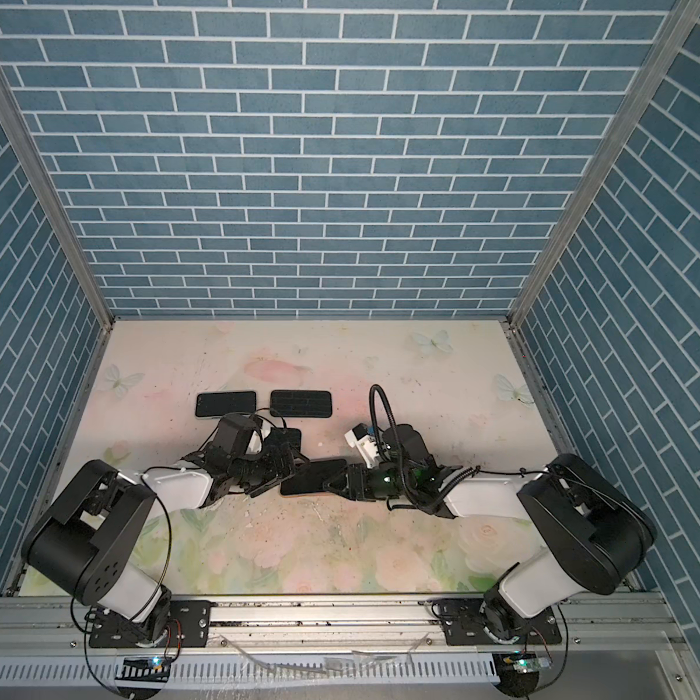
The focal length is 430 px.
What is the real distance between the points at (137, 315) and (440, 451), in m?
0.91
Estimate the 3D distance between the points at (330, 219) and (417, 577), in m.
0.78
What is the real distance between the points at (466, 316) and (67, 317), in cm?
109.8
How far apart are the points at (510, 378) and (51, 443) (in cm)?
114.6
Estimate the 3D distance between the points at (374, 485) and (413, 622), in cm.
24.6
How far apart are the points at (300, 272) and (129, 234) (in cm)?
44.1
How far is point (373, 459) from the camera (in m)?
0.84
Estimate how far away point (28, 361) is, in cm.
91.3
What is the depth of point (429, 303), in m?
1.24
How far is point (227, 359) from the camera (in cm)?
114.4
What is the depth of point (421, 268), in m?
1.14
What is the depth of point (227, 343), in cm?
118.0
